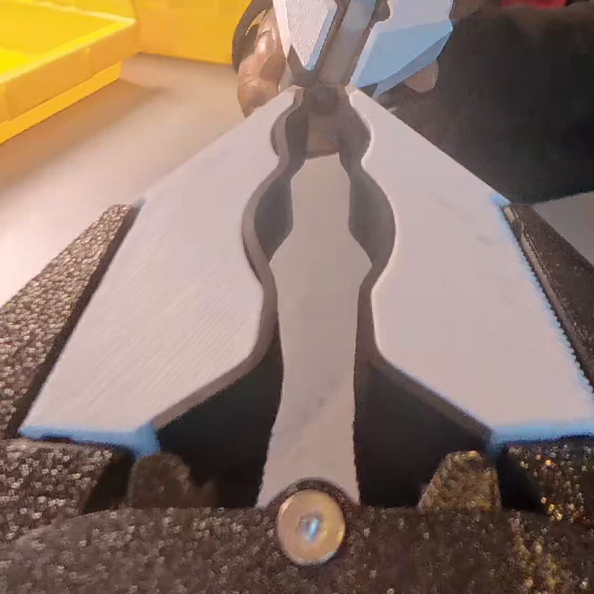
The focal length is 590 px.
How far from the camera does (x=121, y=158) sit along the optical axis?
1.272 feet

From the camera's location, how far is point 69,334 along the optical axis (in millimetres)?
79

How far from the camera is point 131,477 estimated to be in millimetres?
68

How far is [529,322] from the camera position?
7.8cm

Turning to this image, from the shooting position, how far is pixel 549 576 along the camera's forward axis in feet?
0.18

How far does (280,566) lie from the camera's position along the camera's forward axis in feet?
0.19

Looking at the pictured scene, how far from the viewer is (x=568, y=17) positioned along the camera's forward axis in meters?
0.36

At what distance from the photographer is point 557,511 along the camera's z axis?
6.2 cm

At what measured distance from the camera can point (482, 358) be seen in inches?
2.94
